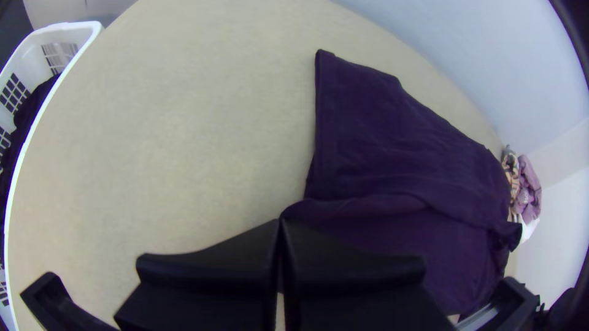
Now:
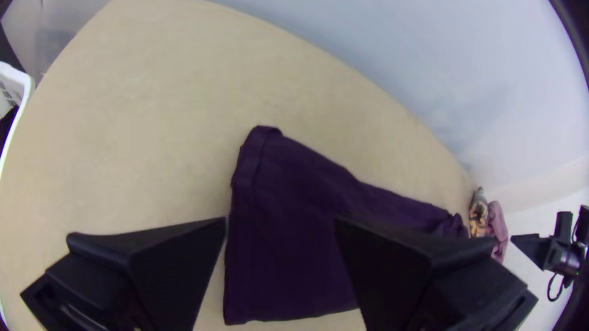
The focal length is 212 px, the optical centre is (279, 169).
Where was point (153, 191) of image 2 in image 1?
[246, 74]
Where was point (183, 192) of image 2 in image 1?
[273, 76]
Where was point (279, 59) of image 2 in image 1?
[328, 13]
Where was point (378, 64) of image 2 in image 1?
[401, 24]
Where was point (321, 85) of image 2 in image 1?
[362, 32]
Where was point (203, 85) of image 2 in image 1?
[277, 19]
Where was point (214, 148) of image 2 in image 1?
[294, 53]
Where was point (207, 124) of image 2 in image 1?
[286, 40]
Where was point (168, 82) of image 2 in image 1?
[248, 16]
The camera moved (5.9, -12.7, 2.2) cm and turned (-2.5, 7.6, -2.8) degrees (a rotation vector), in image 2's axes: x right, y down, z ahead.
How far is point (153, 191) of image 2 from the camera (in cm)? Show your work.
In image 1: (246, 74)
Lens distortion: too large to triangulate
Depth by eye ~ 16.5 cm
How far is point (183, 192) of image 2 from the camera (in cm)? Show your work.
In image 1: (273, 76)
Lens distortion: too large to triangulate
Depth by eye ~ 17.6 cm
